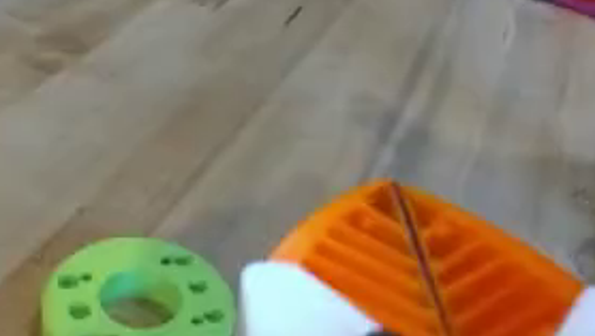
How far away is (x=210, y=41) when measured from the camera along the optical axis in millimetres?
616

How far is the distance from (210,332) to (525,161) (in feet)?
0.979

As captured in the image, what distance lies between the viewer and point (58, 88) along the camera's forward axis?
1.695 feet

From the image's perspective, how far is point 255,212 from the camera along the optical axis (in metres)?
0.453

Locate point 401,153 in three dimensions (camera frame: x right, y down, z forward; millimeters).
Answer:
(69, -10, 537)

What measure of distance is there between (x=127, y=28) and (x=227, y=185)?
205 mm

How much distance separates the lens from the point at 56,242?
396 millimetres

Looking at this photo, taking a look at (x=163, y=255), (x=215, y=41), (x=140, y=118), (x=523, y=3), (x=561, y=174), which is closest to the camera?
(x=163, y=255)

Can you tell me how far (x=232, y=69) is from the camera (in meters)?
0.586

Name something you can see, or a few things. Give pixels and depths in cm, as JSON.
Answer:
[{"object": "green disc", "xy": [138, 317], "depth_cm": 36.4}]

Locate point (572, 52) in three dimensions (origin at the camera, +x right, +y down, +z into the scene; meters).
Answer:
(0.243, -0.103, 0.731)

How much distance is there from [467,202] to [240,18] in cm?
26.6

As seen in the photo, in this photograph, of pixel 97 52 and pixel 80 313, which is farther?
pixel 97 52

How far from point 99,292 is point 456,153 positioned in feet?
0.953

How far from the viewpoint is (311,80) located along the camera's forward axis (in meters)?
0.594

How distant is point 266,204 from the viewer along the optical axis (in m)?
0.461

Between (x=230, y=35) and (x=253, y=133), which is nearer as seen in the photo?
(x=253, y=133)

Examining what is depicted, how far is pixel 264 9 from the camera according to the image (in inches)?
26.91
